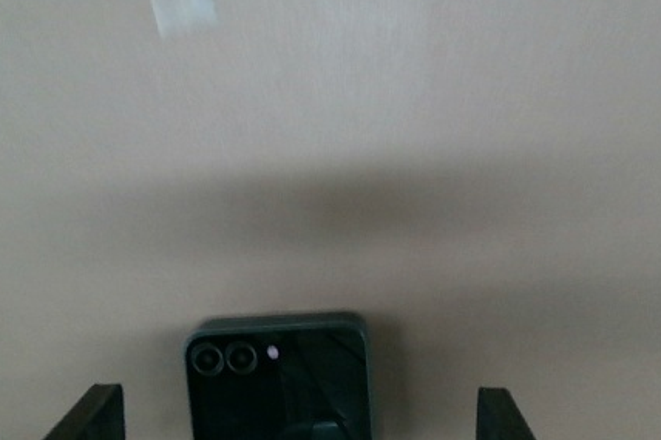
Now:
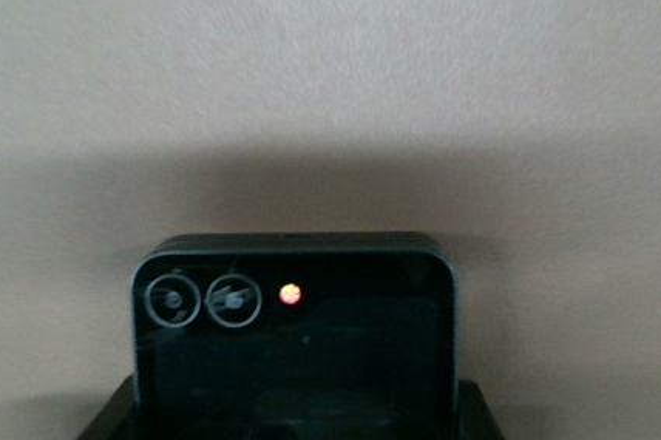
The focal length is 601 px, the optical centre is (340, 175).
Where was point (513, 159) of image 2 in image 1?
[413, 267]
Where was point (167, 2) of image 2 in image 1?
[212, 184]
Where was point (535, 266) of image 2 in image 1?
[428, 328]
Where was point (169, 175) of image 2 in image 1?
[214, 280]
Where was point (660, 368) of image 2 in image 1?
[506, 386]
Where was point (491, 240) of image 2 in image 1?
[402, 313]
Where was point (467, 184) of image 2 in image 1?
[387, 282]
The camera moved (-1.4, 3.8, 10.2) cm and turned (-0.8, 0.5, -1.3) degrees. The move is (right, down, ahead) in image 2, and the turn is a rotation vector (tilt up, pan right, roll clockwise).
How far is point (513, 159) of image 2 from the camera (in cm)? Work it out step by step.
In image 1: (413, 267)
Lens distortion: small
Without the rotation = (413, 267) rotated by (0.8, -0.5, 1.3) degrees = (406, 260)
Disparity in x = 406 − 513 = -107 px
Pixels from centre = 406 − 340 = 66 px
Depth = (focal length × move right − pixels from centre × move ahead) ÷ disparity = (601 × (-1.4) − 66 × 10.2) ÷ (-107) = (-841.4 − 673.2) ÷ (-107) = -1514.6 ÷ (-107) = 14.2 cm
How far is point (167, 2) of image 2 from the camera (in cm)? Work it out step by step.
In image 1: (212, 184)
Lens distortion: small
Without the rotation = (212, 184) rotated by (0.8, -0.5, 1.3) degrees = (206, 173)
Disparity in y = 173 − 2 = 171 px
Pixels from centre = 173 − 175 = -2 px
Depth = (focal length × move down − pixels from centre × move ahead) ÷ disparity = (601 × 3.8 − (-2) × 10.2) ÷ 171 = (2283.8 − (-20.4)) ÷ 171 = 2304.2 ÷ 171 = 13.5 cm
